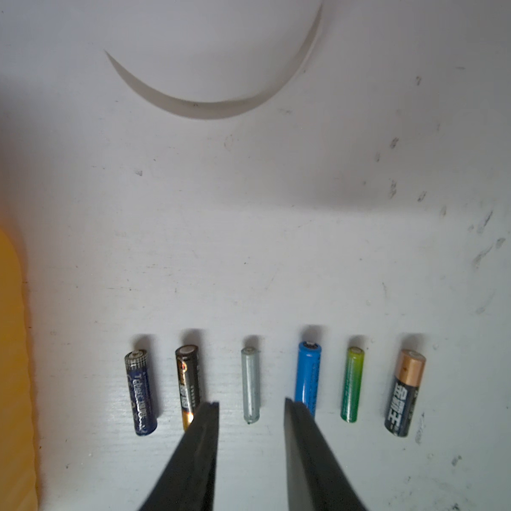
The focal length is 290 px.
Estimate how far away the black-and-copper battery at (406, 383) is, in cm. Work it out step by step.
Real span ~ 5.1 cm
Opposite edges: (394, 434), (414, 350)
Apparent span = sqrt((414 - 394)**2 + (434 - 350)**2) = 86 px
Distance = focal length * real span / apparent span = 290 * 5.1 / 86 = 17.2 cm
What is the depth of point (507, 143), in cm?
16.9
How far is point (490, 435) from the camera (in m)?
0.19
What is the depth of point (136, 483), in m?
0.20
